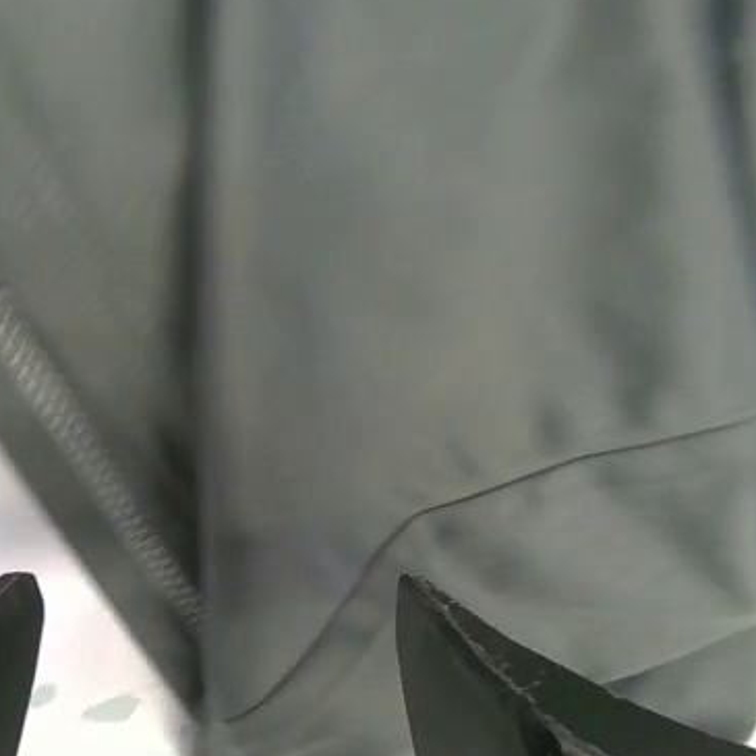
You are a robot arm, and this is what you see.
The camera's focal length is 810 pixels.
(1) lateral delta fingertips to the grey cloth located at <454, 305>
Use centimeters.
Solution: Estimate: 5.7 centimeters to the right.
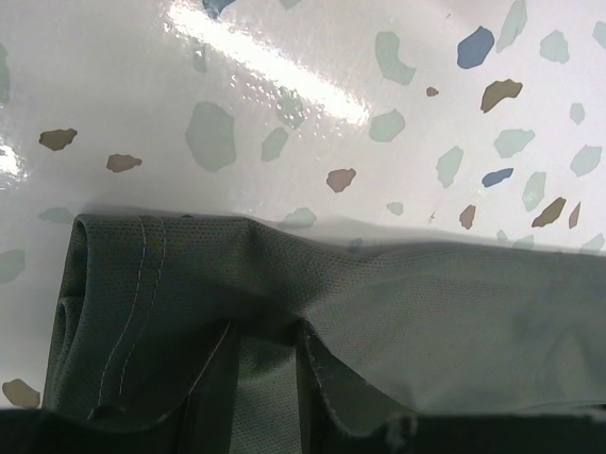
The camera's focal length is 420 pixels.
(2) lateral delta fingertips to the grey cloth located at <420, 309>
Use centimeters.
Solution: Estimate: 6.7 centimeters to the right.
